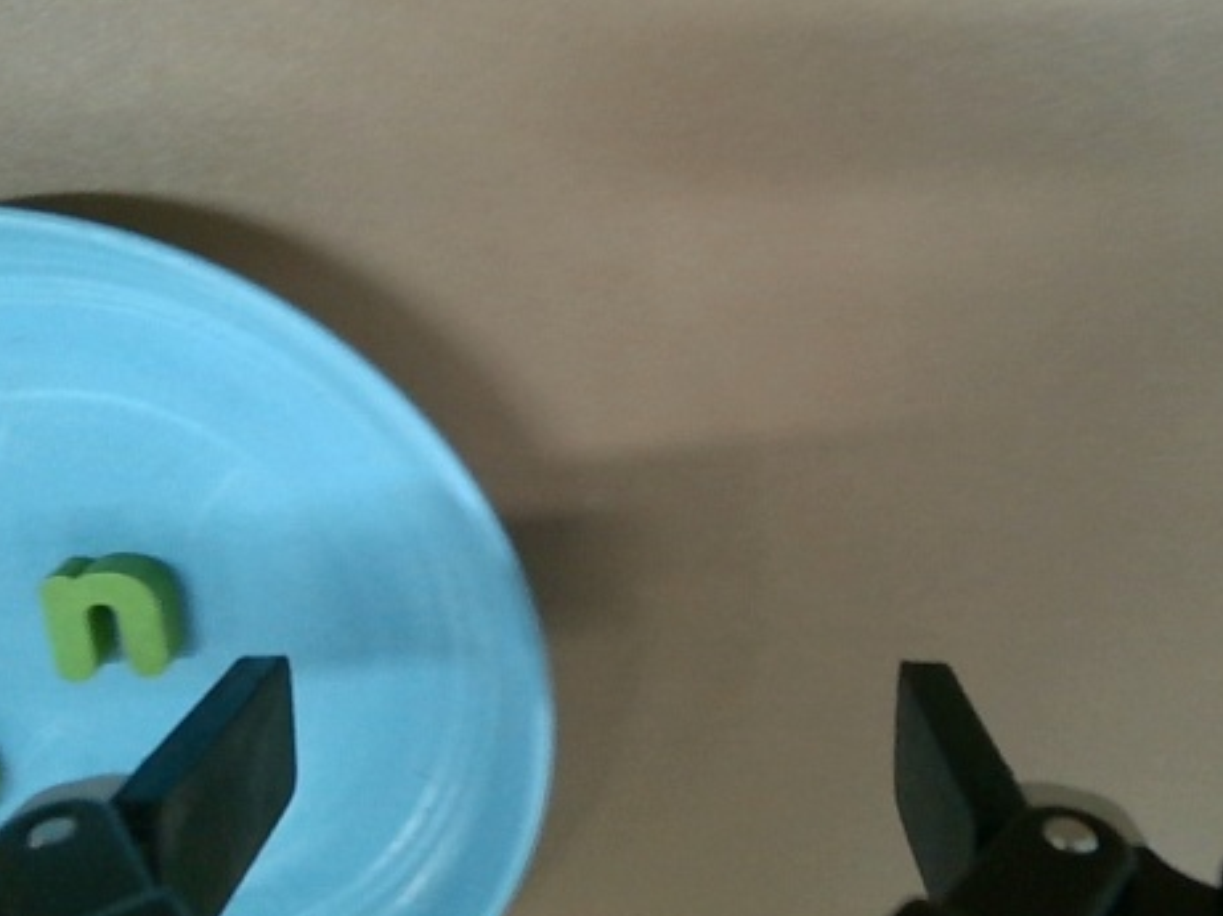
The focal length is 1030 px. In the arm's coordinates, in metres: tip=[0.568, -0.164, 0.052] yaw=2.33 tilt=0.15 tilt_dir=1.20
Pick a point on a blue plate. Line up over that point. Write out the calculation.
Blue plate: pixel (41, 391)
Where the gripper would land: (592, 560)
Offset right in the image: about -0.107 m
Offset up in the image: about 0.043 m
Image right, in the arm's axes = (cos(yaw), sin(yaw)) = (cos(2.33), sin(2.33)) = (-0.688, 0.725)
Image up, in the arm's axes = (-sin(yaw), cos(yaw)) = (-0.725, -0.688)
Move = offset right * image right + offset up * image up = -0.107 * (-0.688, 0.725) + 0.043 * (-0.725, -0.688) = (0.042, -0.107) m
New position = tip + move = (0.568, -0.164) + (0.042, -0.107) = (0.610, -0.271) m
Distance to move = sqrt(0.042^2 + (-0.107)^2) = 0.115 m
Lined up to begin with (within 0.02 m)? 0.115 >= 0.02, so no
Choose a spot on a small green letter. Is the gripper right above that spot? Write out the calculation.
Small green letter: pixel (123, 596)
Where the gripper would land: (592, 560)
Offset right in the image: about -0.093 m
Offset up in the image: about 0.003 m
Image right, in the arm's axes = (cos(yaw), sin(yaw)) = (cos(2.33), sin(2.33)) = (-0.688, 0.725)
Image up, in the arm's axes = (-sin(yaw), cos(yaw)) = (-0.725, -0.688)
Move = offset right * image right + offset up * image up = -0.093 * (-0.688, 0.725) + 0.003 * (-0.725, -0.688) = (0.062, -0.069) m
New position = tip + move = (0.568, -0.164) + (0.062, -0.069) = (0.630, -0.233) m
Distance to move = sqrt(0.062^2 + (-0.069)^2) = 0.093 m
Lined up (within 0.02 m)? 0.093 >= 0.02, so no
